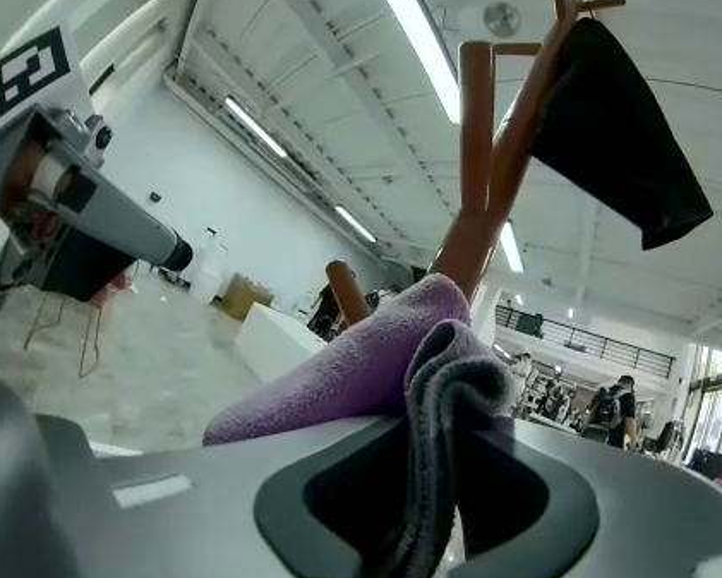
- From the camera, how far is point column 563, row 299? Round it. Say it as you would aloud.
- Ten feet
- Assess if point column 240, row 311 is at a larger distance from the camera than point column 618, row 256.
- Yes
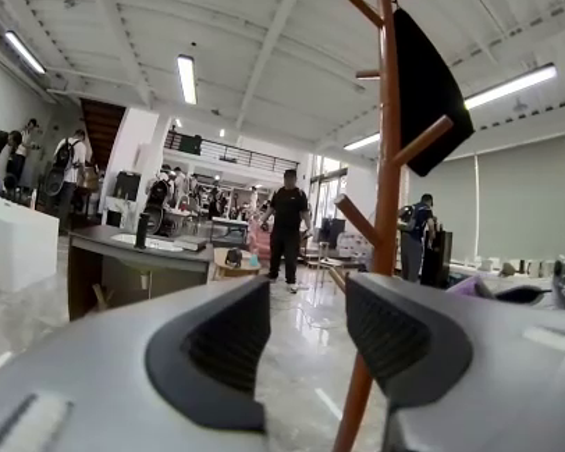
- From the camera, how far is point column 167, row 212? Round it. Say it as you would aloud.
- Twelve feet
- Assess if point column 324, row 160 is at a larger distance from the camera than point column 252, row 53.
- Yes
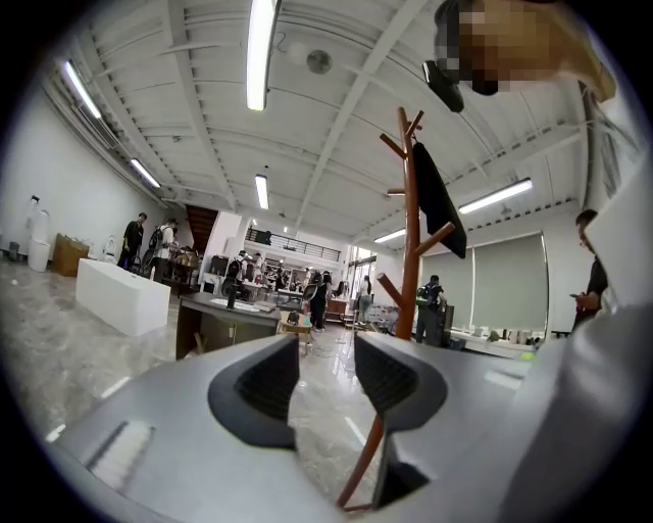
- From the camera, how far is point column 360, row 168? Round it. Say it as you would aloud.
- Seven feet
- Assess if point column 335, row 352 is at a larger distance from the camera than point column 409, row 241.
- Yes
